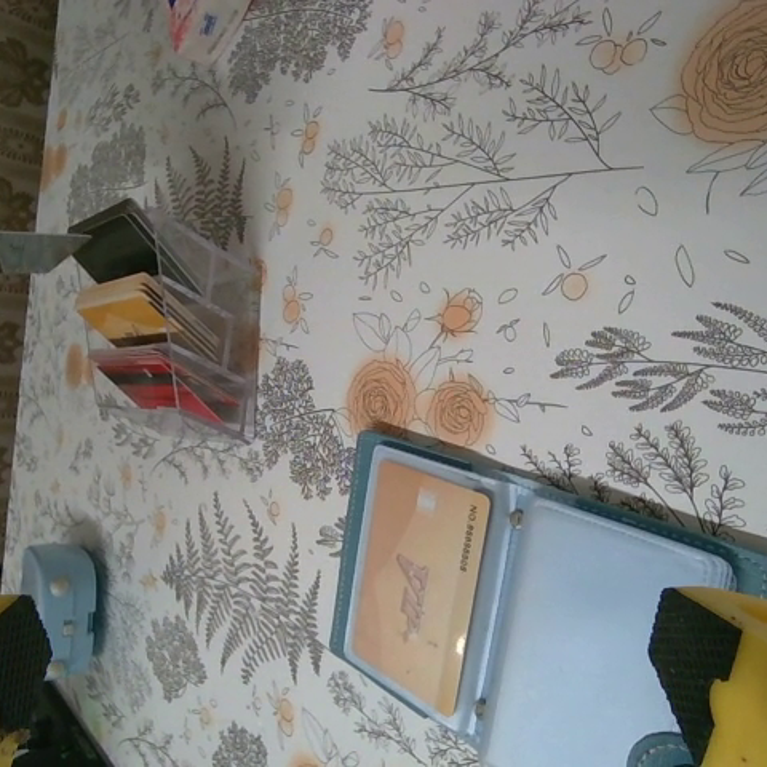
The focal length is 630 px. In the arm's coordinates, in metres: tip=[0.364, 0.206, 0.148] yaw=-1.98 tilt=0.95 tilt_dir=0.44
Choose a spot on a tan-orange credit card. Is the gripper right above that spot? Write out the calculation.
Tan-orange credit card: at (429, 523)
Where the gripper would land: (662, 540)
Error right in the image ≈ -0.085 m
Error up in the image ≈ 0.000 m
Image right, in the arm's axes = (cos(yaw), sin(yaw)) = (cos(-1.98), sin(-1.98)) = (-0.398, -0.917)
Image up, in the arm's axes = (-sin(yaw), cos(yaw)) = (0.917, -0.398)
Move = error right × image right + error up × image up = -0.085 × (-0.398, -0.917) + 0.000 × (0.917, -0.398) = (0.034, 0.078) m
New position = tip + move = (0.364, 0.206) + (0.034, 0.078) = (0.398, 0.284) m
Length of the move = √(0.034² + 0.078²) = 0.085 m
Lined up (within 0.02 m)? 0.085 ≥ 0.02, so no
